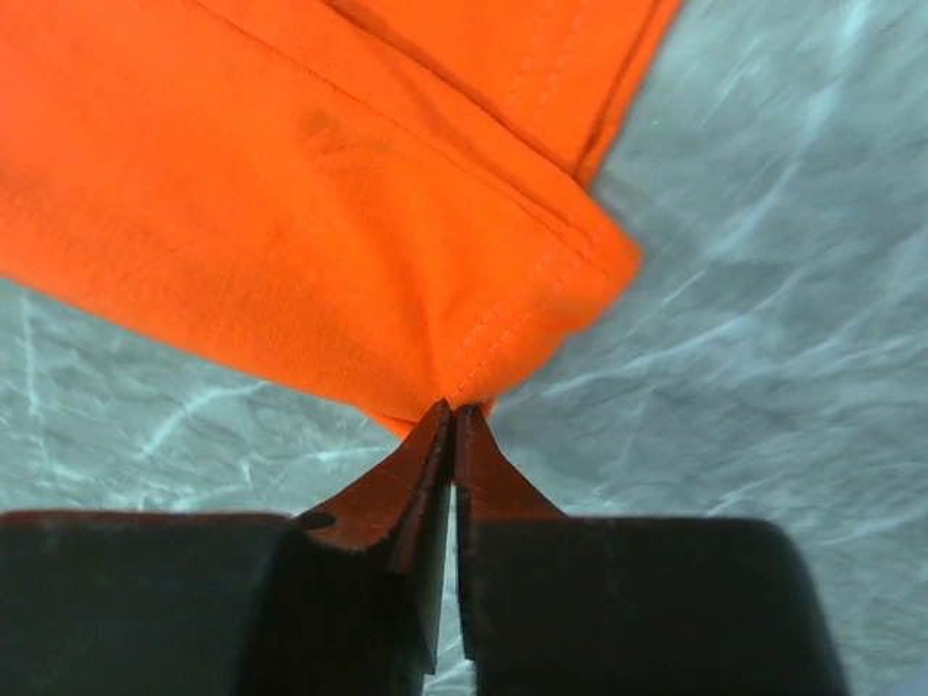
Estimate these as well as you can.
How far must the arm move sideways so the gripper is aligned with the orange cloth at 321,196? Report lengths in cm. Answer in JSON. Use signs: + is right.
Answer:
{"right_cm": -3.0}
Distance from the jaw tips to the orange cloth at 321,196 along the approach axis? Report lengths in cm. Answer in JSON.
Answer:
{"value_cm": 2.6}
